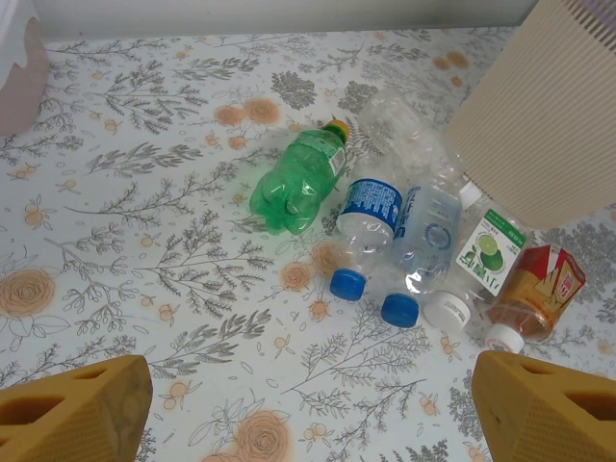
Report the depth value at the surface at (417, 368).
(A) 78.3 centimeters (B) 16.3 centimeters (C) 7.4 centimeters (D) 35.7 centimeters
(D) 35.7 centimeters
Report the depth value at the surface at (594, 172).
(A) 37.0 centimeters (B) 17.4 centimeters
(A) 37.0 centimeters
Report the depth value at the surface at (389, 265).
(A) 36.0 centimeters (B) 57.1 centimeters
(A) 36.0 centimeters
